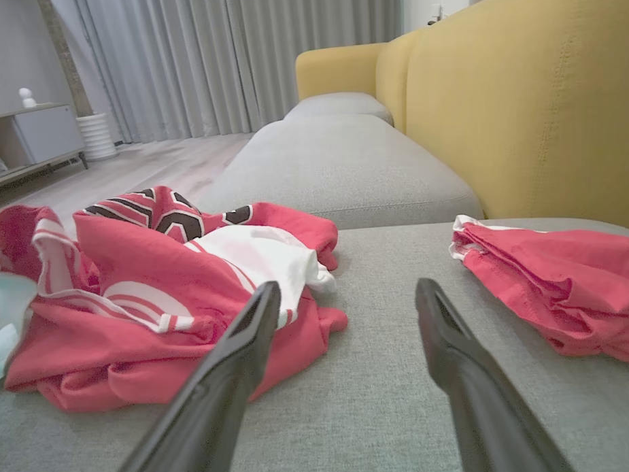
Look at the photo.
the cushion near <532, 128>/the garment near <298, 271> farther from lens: the cushion
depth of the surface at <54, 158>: 250.2 centimetres
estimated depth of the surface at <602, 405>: 16.5 centimetres
